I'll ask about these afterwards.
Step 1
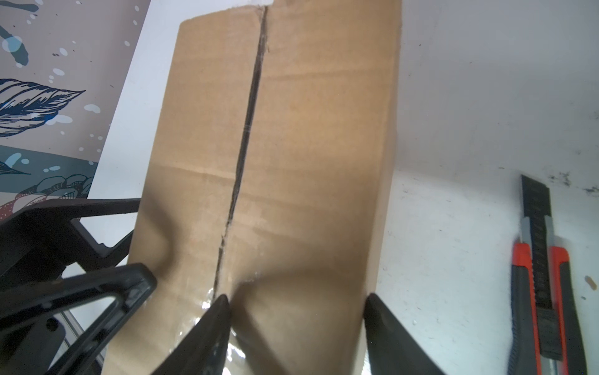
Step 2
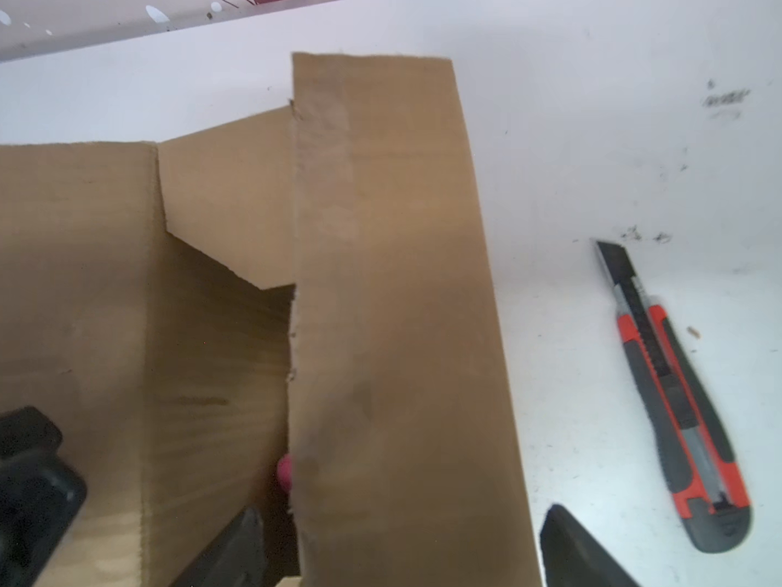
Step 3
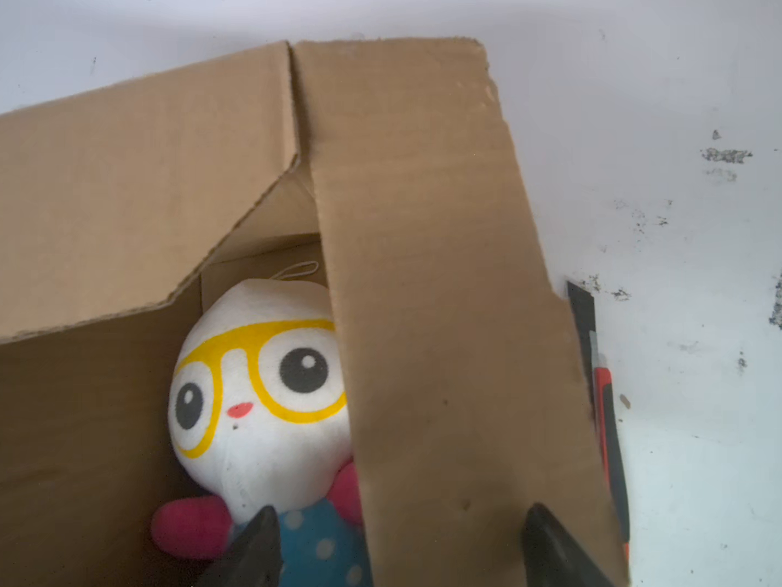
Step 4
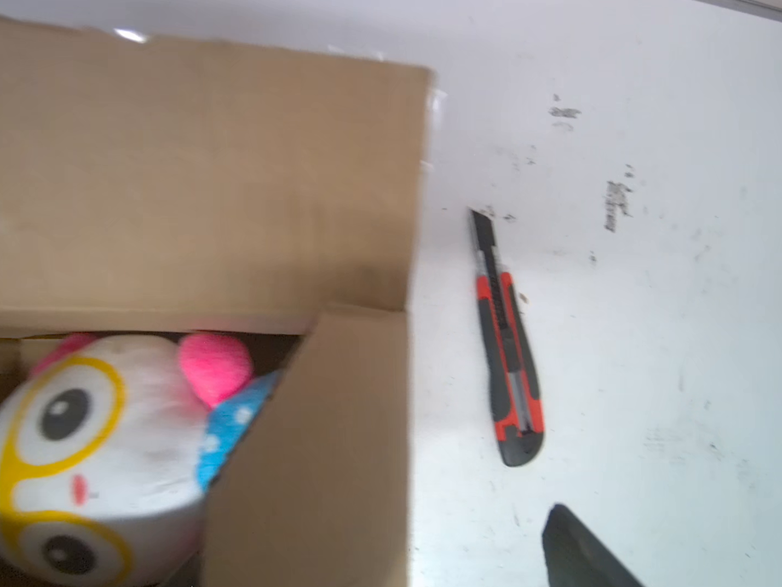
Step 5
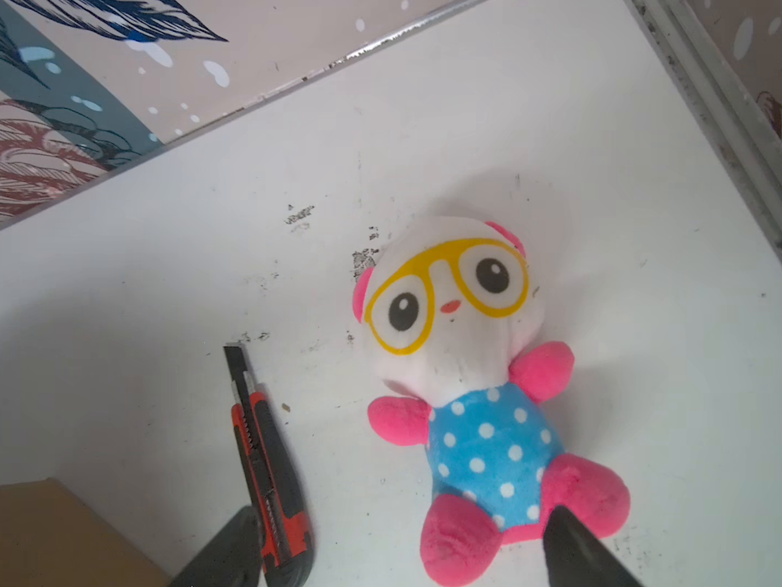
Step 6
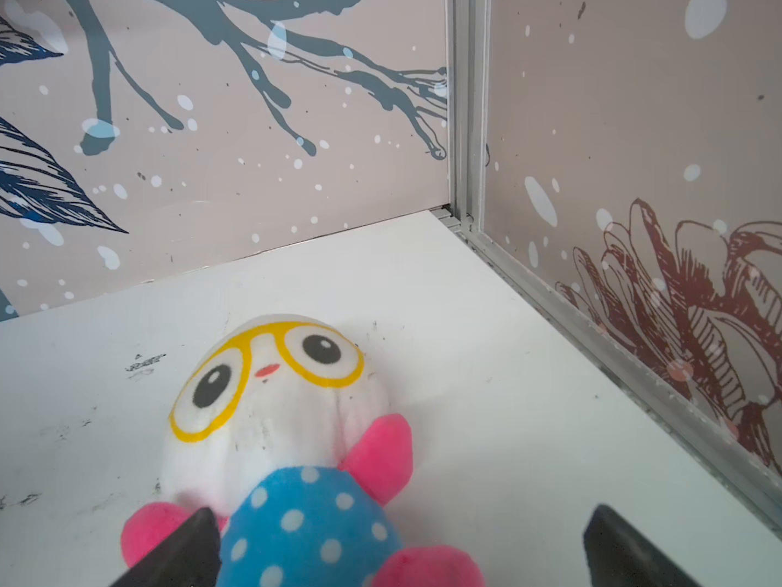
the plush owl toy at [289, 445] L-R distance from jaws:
left by 5 centimeters
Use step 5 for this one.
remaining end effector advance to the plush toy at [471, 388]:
11 centimeters
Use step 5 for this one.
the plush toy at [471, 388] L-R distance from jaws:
right by 4 centimeters
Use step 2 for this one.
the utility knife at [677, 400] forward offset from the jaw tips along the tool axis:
12 centimeters
